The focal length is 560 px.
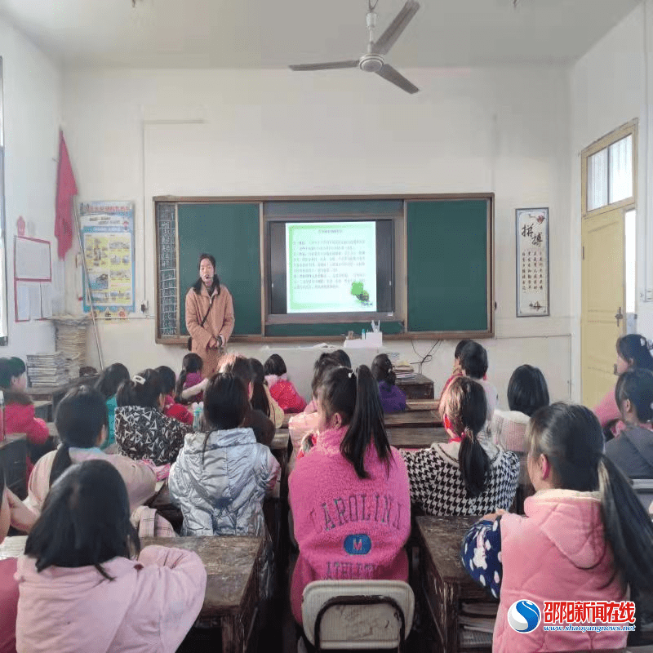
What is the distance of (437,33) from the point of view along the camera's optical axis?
505 centimetres

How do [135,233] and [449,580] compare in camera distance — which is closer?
[449,580]

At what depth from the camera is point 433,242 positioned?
579cm

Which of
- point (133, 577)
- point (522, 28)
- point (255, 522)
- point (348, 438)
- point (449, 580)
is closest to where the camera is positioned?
point (133, 577)

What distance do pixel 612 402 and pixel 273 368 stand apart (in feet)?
6.63

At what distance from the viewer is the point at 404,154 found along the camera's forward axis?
5781 mm

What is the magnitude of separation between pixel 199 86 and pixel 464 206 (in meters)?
2.98

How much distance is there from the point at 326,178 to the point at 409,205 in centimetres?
89

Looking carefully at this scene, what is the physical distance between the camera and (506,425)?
2.43 meters

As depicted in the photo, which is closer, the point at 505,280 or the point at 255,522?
the point at 255,522

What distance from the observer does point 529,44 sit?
17.4 feet

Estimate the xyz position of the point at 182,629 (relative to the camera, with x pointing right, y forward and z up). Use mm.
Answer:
(-277, 1075, -584)

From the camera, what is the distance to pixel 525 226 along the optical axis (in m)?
5.88

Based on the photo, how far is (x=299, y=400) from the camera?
11.8 feet

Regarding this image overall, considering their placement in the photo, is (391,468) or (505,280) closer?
(391,468)

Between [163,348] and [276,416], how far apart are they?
3226 millimetres

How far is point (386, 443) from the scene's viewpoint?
1553 mm

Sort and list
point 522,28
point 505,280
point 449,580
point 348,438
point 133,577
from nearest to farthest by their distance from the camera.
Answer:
point 133,577
point 449,580
point 348,438
point 522,28
point 505,280

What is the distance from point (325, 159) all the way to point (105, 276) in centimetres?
256

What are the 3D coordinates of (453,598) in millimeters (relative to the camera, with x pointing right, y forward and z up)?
(279, 1229, -599)

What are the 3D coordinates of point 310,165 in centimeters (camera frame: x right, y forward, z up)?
(-16, 576, 166)

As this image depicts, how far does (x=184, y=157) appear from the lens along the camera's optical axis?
5715 mm

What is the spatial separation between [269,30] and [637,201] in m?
3.44
